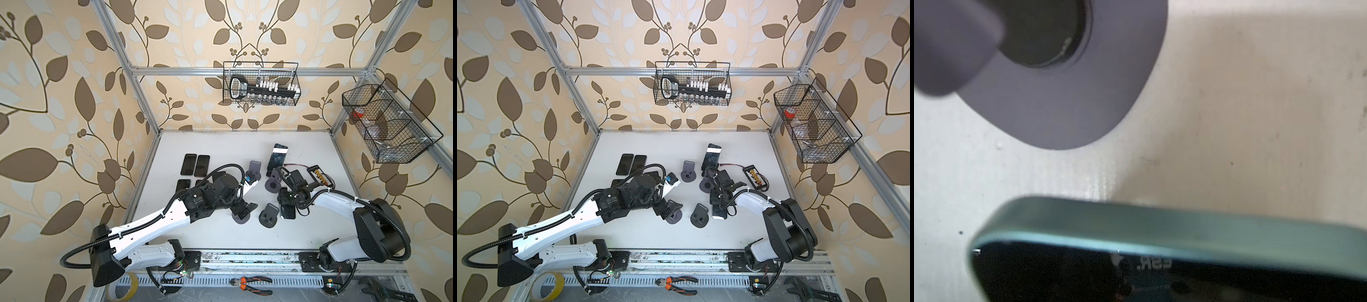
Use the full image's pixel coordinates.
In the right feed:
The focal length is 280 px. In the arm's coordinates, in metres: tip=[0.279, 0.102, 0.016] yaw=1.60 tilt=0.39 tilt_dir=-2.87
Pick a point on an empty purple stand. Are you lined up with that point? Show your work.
Empty purple stand: at (1054, 86)
Spot straight below the gripper: (1182, 257)
Error right in the image ≈ -0.047 m
Error up in the image ≈ 0.059 m
Image right, in the arm's axes = (cos(yaw), sin(yaw)) = (cos(1.60), sin(1.60)) = (-0.029, 1.000)
Image up, in the arm's axes = (-sin(yaw), cos(yaw)) = (-1.000, -0.029)
Move = error right × image right + error up × image up = -0.047 × (-0.029, 1.000) + 0.059 × (-1.000, -0.029) = (-0.058, -0.049) m
Target = tip + move = (0.279, 0.102) + (-0.058, -0.049) = (0.221, 0.053) m
Distance to move = √((-0.058)² + (-0.049)²) = 0.076 m
Lined up (within 0.02 m)? 0.076 ≥ 0.02, so no
